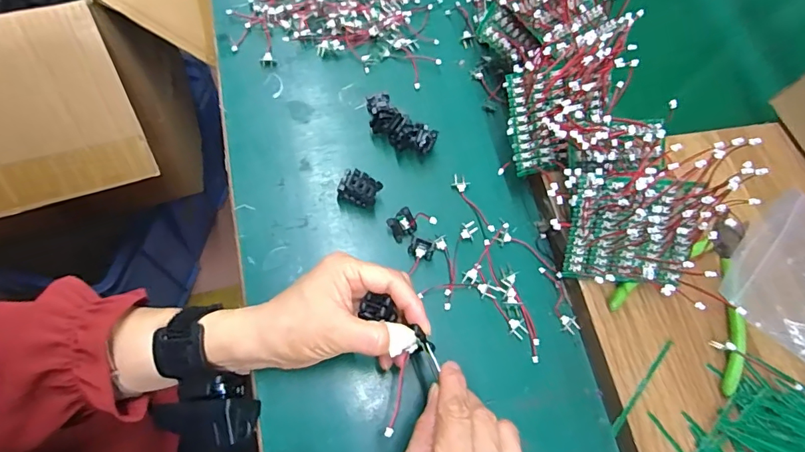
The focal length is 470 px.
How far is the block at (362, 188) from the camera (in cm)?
39.4
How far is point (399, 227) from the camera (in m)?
0.39
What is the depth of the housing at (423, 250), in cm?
38.3
